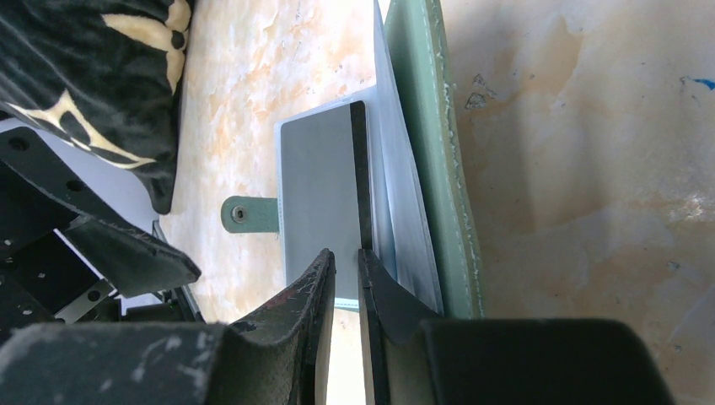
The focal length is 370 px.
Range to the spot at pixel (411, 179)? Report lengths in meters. 0.114 m.
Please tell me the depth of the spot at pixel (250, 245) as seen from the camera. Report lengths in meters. 0.297 m.
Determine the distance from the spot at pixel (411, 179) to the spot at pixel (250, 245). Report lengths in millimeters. 215 mm.
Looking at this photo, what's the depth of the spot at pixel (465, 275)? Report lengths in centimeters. 9.2 cm.
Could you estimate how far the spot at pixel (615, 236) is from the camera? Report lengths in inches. 3.6 in.
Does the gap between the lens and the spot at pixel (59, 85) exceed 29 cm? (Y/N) Y.
